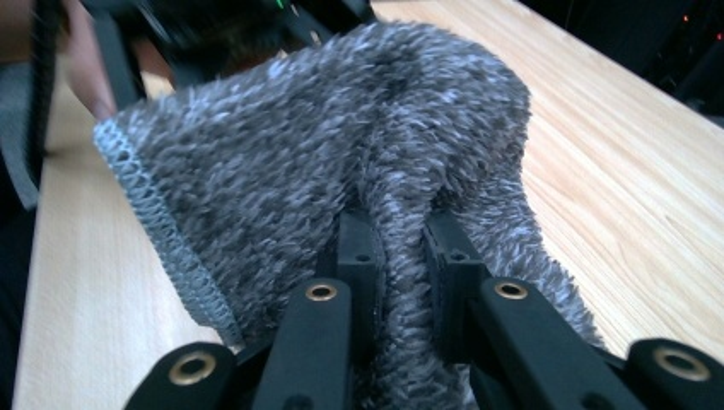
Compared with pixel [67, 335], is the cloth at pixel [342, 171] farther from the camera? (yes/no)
no

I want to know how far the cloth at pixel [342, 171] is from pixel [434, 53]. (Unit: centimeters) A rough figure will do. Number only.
4

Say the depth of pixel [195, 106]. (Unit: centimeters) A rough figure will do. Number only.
7

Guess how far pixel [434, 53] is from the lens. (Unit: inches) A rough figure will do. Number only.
4

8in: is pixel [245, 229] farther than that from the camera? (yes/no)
no

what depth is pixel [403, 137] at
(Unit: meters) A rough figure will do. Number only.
0.09

